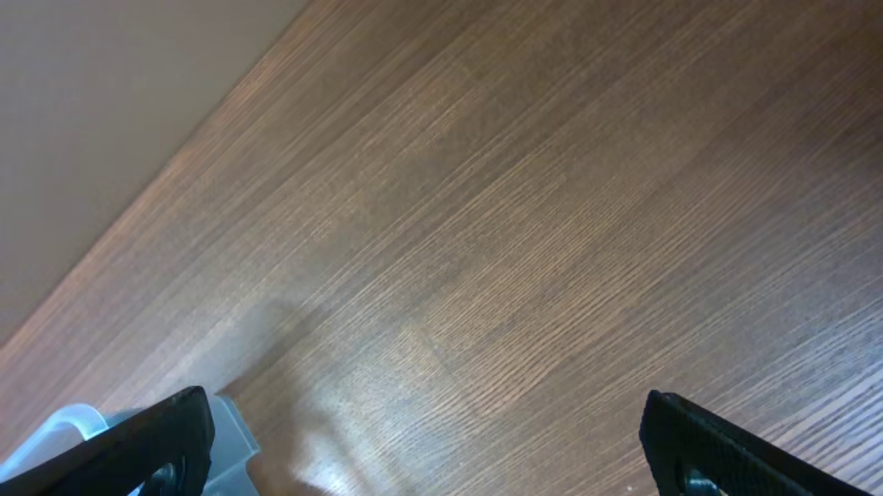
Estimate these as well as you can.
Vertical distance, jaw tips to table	26cm
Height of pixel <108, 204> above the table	2cm
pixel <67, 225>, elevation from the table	4cm
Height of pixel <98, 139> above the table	7cm
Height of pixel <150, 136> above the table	4cm
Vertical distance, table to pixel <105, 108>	9cm
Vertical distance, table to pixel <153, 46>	9cm
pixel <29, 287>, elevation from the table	2cm
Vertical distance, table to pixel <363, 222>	0cm
